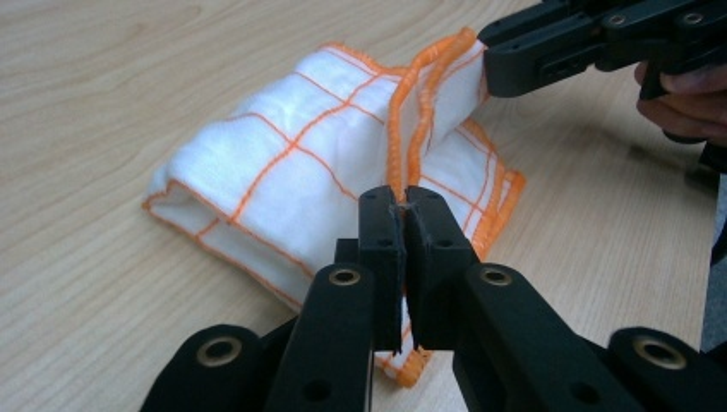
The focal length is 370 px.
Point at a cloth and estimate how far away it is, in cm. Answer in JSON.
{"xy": [357, 124], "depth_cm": 17.3}
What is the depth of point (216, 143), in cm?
14.0
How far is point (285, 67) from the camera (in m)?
0.236
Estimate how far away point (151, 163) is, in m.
0.175
